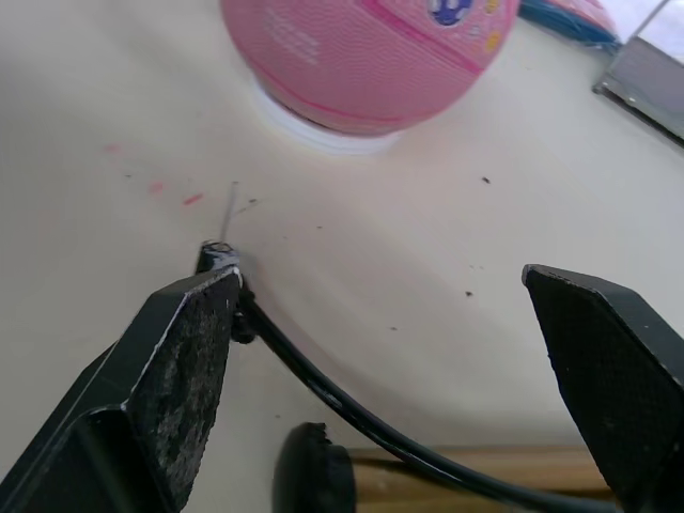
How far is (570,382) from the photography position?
0.082 m

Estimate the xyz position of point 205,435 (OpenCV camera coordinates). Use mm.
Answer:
(-26, 34, 78)

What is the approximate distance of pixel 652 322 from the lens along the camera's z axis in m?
0.067

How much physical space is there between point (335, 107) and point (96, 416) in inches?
8.15

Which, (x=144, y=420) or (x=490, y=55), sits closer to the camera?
(x=144, y=420)

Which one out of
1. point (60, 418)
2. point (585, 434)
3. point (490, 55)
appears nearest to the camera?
point (60, 418)

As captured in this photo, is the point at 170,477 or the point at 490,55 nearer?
the point at 170,477

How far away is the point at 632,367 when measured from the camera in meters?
0.065

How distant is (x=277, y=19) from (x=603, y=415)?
204mm

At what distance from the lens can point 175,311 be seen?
6.9 centimetres

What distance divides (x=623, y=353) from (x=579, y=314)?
0.043 ft

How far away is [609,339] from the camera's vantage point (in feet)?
0.230

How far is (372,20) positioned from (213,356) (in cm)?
17.0

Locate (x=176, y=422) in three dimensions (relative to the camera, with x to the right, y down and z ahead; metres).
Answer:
(-0.027, 0.027, 0.066)

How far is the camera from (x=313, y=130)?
272 millimetres

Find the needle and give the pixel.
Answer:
(227, 219)

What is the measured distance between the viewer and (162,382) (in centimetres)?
6.3

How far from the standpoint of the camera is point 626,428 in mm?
66
